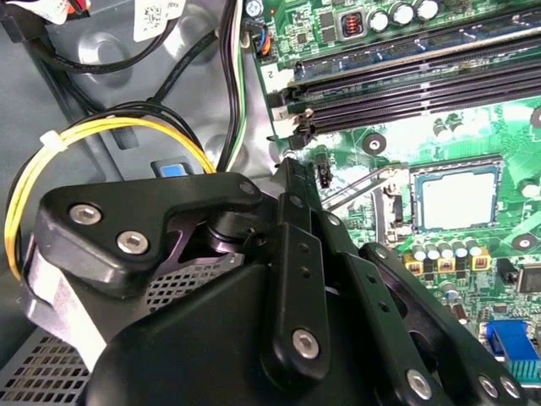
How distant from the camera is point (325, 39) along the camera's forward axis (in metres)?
0.146

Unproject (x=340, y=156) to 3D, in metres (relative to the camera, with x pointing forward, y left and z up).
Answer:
(0.176, -0.037, 0.024)

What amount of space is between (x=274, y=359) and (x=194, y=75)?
6.06 inches

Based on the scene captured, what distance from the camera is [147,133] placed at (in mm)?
199

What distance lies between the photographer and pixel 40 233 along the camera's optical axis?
0.068 meters

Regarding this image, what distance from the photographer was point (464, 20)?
0.425 feet

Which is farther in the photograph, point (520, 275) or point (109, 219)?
point (520, 275)

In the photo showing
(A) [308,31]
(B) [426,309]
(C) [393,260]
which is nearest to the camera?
(B) [426,309]

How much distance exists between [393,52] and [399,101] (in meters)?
0.032

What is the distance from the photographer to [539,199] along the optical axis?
172mm

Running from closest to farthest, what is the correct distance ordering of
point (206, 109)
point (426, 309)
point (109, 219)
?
point (109, 219) < point (426, 309) < point (206, 109)

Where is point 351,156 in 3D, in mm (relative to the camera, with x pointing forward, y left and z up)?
(175, -43, 24)

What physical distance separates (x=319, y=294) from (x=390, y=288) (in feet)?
0.142

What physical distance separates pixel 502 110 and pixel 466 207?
0.049 meters

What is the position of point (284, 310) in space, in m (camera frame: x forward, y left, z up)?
(0.068, -0.003, -0.022)

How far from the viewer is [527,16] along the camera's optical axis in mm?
120

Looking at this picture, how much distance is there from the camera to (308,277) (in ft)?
0.274

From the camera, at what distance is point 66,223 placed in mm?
67

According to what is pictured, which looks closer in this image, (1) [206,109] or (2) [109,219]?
(2) [109,219]

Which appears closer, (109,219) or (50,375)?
(109,219)

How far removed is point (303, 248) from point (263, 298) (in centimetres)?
2.2

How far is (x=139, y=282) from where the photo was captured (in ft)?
0.228

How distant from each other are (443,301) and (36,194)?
0.245 metres
